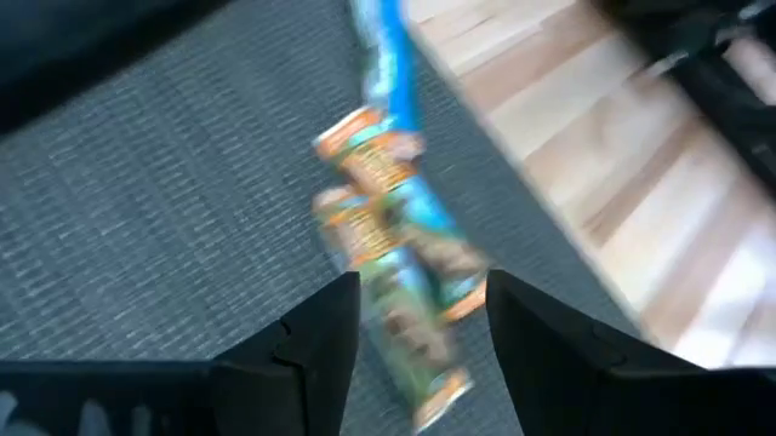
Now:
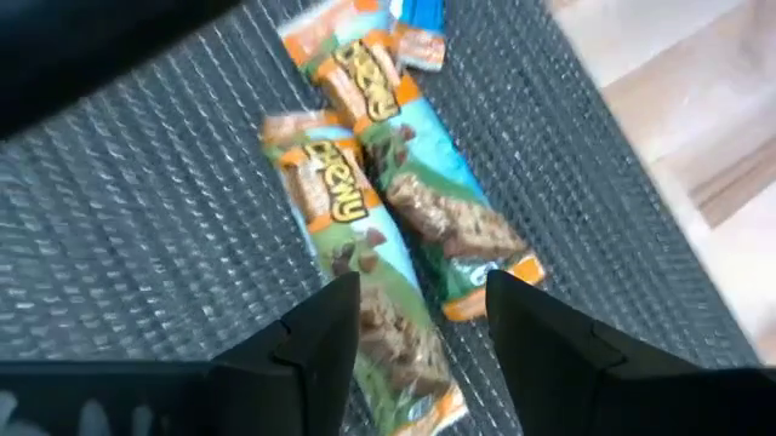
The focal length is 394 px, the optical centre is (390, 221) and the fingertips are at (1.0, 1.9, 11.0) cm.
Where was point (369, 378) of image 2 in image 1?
[399, 366]
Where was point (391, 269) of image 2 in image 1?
[407, 288]
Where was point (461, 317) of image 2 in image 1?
[455, 319]
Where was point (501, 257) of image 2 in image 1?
[473, 274]
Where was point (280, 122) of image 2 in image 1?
[323, 198]
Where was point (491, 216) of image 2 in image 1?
[466, 248]
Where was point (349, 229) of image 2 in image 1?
[376, 264]
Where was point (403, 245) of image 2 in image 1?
[412, 272]
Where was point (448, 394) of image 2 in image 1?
[455, 375]
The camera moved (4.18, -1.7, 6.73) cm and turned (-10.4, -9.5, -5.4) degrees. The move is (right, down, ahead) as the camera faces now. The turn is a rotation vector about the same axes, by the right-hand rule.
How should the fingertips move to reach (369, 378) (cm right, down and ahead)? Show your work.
Same point in image 1: (399, 366)
Lens distortion: small
Without the rotation = (399, 366) rotated by (10.4, 9.5, 5.4) degrees = (453, 294)
Shift in x = 453 − 369 = 84 px
Pixels from centre = 453 − 390 = 63 px
Depth = (focal length × move right − pixels from centre × move ahead) ÷ shift = (394 × 4.18 − 63 × 6.73) ÷ 84 = (1646.92 − 423.99) ÷ 84 = 1222.93 ÷ 84 = 14.6 cm
Right of the camera = (x − centre x) × depth ÷ focal length = (369 − 390) × 14.6 ÷ 394 = -0.8 cm
Down from the camera = (y − centre y) × depth ÷ focal length = (378 − 221) × 14.6 ÷ 394 = 5.8 cm
Offset = (right, down, depth) − fingertips = (-0.8, 5.8, 14.6) − (1.0, 1.9, 11.0) = (-1.8, 3.9, 3.6) cm
Would closing now pinch that exact spot? no
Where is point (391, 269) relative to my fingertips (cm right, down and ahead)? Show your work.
Same point in image 1: (407, 288)
Lens distortion: small
Without the rotation = (407, 288) rotated by (10.4, 9.5, 5.4) degrees = (470, 221)
Shift in x = 470 − 391 = 79 px
Pixels from centre = 470 − 390 = 80 px
Depth = (focal length × move right − pixels from centre × move ahead) ÷ shift = (394 × 4.18 − 80 × 6.73) ÷ 79 = (1646.92 − 538.4) ÷ 79 = 1108.52 ÷ 79 = 14.0 cm
Right of the camera = (x − centre x) × depth ÷ focal length = (391 − 390) × 14.0 ÷ 394 = 0.0 cm
Down from the camera = (y − centre y) × depth ÷ focal length = (269 − 221) × 14.0 ÷ 394 = 1.7 cm
Offset = (right, down, depth) − fingertips = (0.0, 1.7, 14.0) − (1.0, 1.9, 11.0) = (-1.0, -0.2, 3.0) cm
Would closing now pinch that exact spot? no
